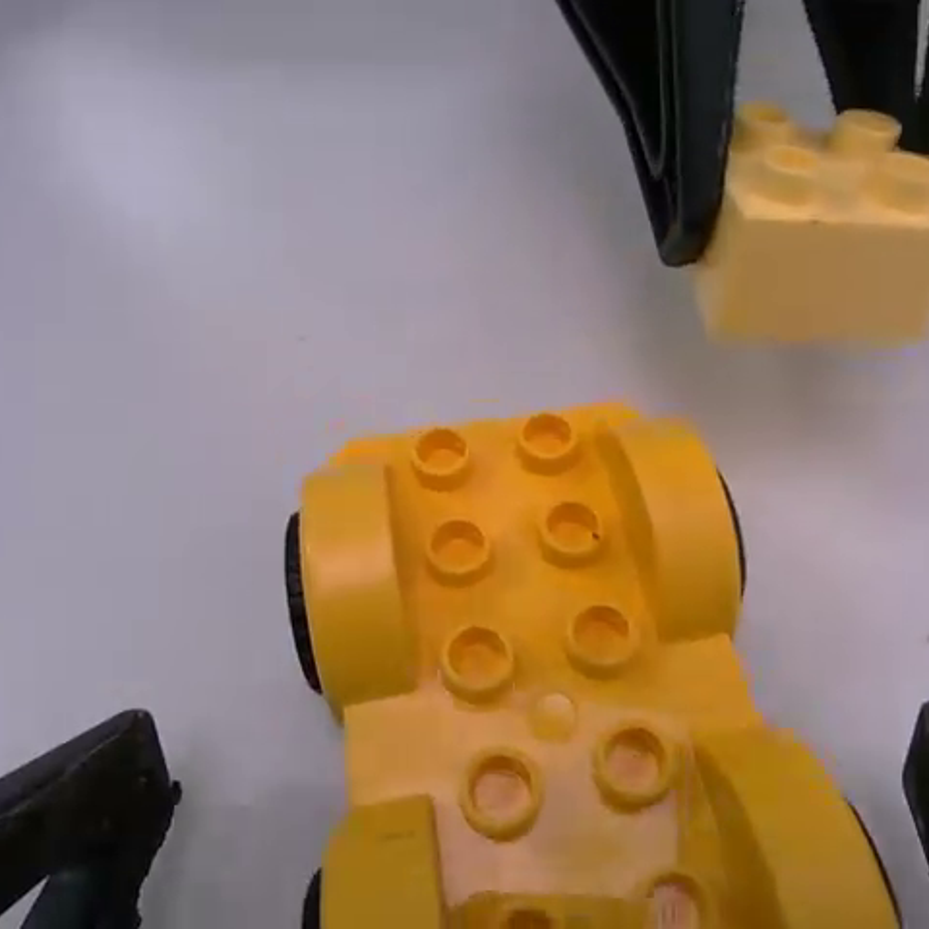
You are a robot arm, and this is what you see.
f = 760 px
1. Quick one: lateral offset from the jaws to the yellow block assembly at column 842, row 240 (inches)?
Laterally, the yellow block assembly at column 842, row 240 lies away from the gripper tips by 1.6 inches right.
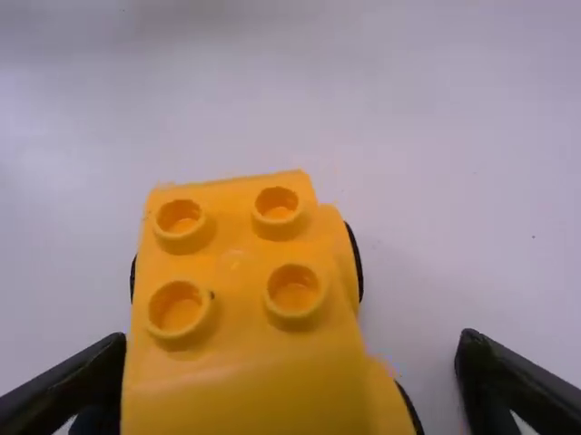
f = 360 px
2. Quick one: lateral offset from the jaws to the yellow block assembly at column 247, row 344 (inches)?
Laterally, the yellow block assembly at column 247, row 344 lies away from the gripper tips by 0.3 inches left.
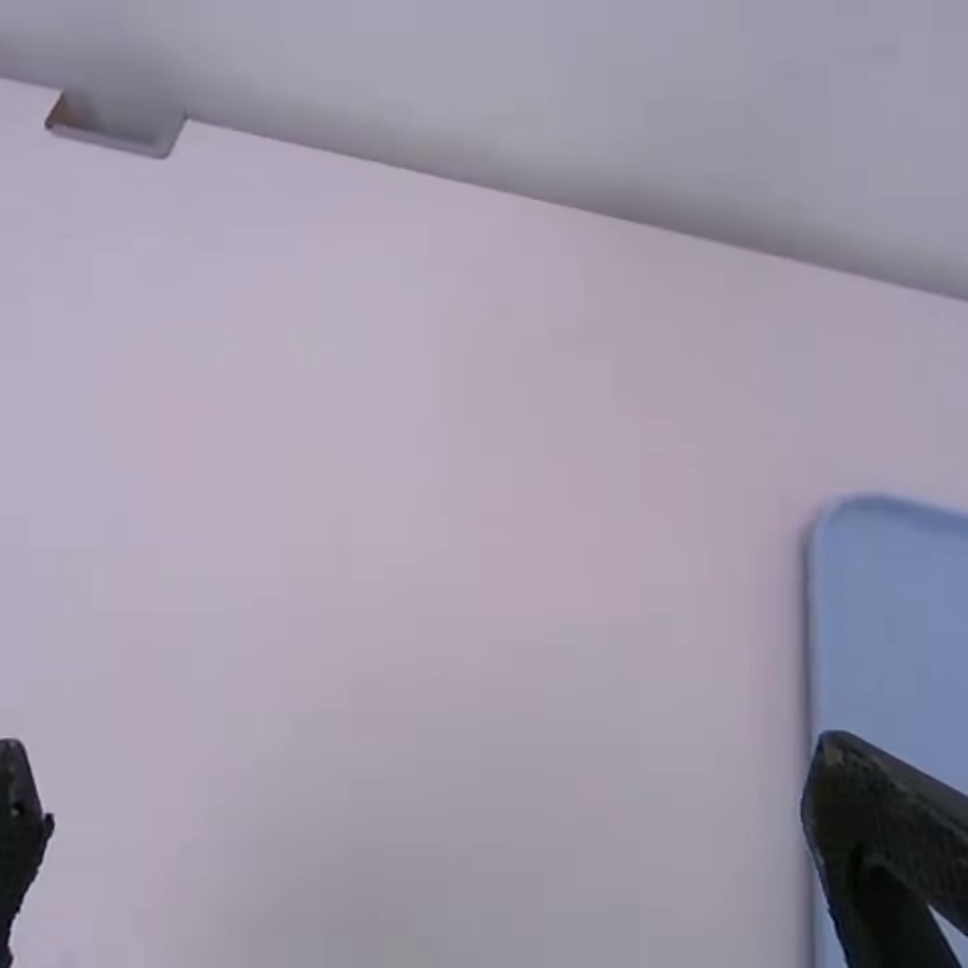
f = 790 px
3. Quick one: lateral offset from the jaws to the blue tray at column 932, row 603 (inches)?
Laterally, the blue tray at column 932, row 603 lies away from the gripper tips by 8.5 inches right.
